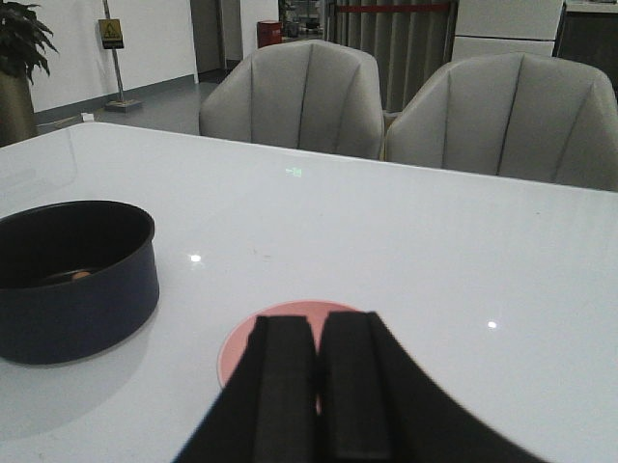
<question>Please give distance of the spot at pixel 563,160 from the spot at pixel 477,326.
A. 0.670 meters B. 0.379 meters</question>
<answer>A</answer>
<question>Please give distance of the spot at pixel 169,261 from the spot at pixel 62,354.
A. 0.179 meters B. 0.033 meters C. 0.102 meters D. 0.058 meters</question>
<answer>A</answer>
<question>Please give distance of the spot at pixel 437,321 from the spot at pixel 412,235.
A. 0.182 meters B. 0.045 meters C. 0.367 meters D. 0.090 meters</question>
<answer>A</answer>
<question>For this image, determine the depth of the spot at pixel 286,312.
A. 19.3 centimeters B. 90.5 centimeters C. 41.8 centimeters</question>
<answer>C</answer>
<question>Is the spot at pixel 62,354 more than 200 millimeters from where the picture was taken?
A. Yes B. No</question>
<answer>A</answer>
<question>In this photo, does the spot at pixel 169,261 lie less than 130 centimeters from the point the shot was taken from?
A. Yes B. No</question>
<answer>A</answer>
